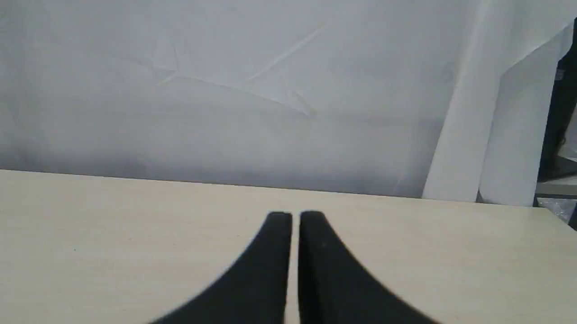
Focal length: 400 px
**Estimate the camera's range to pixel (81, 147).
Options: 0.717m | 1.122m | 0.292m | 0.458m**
0.717m

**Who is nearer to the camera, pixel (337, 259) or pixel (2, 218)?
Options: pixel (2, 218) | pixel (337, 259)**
pixel (337, 259)

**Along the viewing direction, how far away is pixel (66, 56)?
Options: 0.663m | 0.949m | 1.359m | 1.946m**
0.663m

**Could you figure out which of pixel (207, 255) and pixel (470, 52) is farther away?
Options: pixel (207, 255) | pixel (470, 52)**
pixel (470, 52)

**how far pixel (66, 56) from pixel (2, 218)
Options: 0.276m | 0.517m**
0.276m

